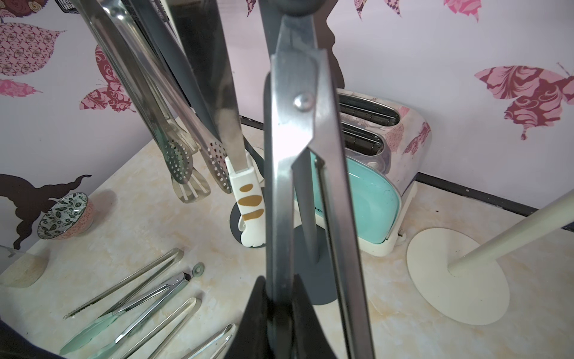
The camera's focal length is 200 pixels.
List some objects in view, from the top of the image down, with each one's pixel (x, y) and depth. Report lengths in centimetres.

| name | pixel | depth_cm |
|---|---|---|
| patterned ceramic bowl | [73, 214] | 54.3 |
| white round base stand | [480, 296] | 31.3 |

